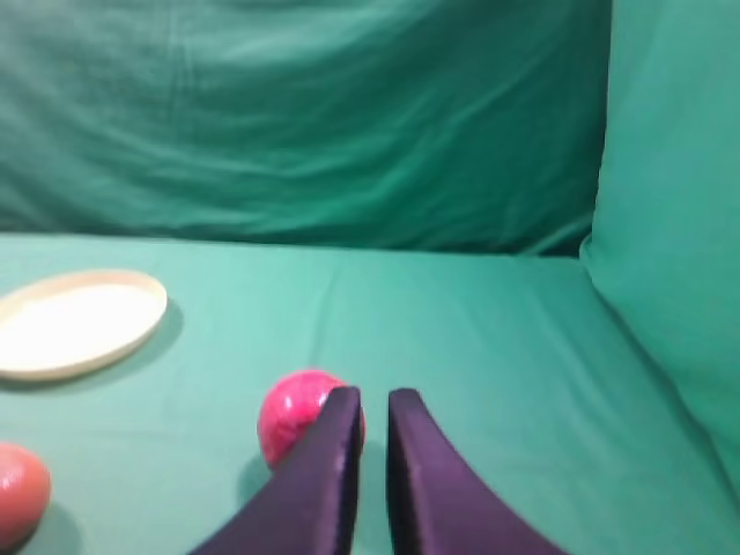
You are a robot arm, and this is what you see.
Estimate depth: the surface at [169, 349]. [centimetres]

around 56.7 centimetres

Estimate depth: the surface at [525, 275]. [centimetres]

around 67.8 centimetres

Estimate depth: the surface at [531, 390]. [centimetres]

around 50.5 centimetres

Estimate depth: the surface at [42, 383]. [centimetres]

around 52.7 centimetres

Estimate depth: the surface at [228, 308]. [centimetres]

around 63.2 centimetres

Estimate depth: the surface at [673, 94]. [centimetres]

around 47.2 centimetres

